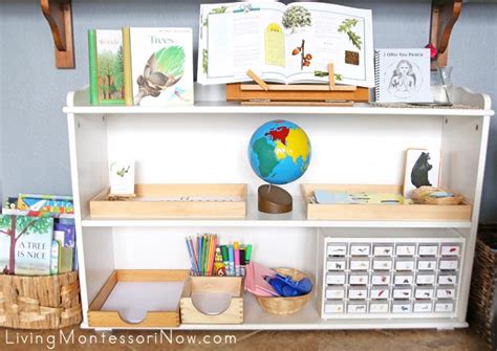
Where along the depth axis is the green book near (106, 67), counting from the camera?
174cm
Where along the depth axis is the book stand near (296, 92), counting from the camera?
172cm
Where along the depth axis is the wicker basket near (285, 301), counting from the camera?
182cm
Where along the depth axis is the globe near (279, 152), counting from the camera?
169cm
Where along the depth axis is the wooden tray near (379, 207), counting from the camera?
174cm
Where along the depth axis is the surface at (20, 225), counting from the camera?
180cm
